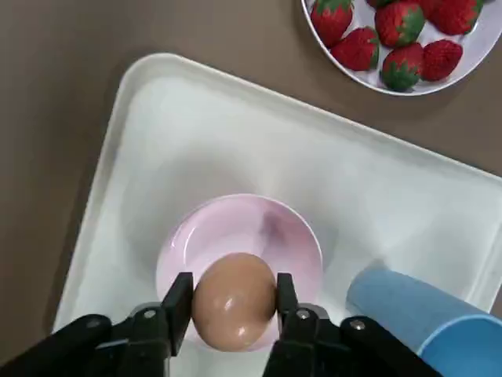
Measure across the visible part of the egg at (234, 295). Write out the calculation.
True size ≈ 4.4 cm
Opposite edges: (234, 254), (234, 351)
Size in the image = 351 - 254 = 97 px
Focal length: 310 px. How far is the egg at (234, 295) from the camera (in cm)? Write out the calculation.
Depth = focal length · true size / size in the image = 310 · 4.4 / 97 = 14.1 cm
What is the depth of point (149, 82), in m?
0.231
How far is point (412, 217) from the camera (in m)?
0.279
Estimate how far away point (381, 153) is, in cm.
26.6
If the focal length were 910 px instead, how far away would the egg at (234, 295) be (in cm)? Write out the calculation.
Depth = focal length · true size / size in the image = 910 · 4.4 / 97 = 41.3 cm
